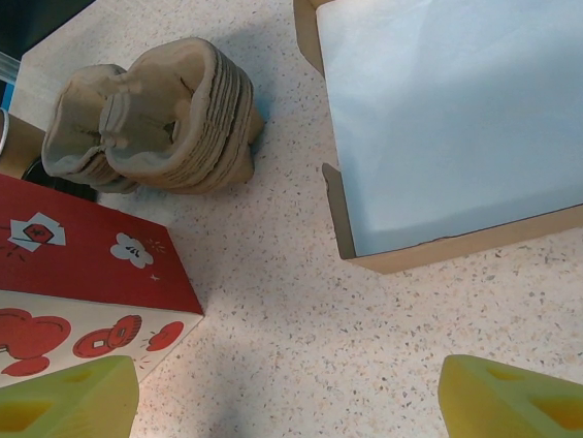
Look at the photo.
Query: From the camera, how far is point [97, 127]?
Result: Approximately 0.393 m.
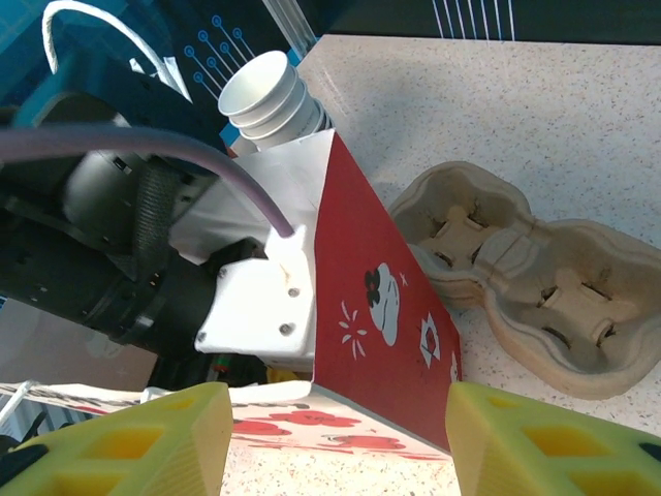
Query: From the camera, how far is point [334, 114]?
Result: Approximately 0.627 m.
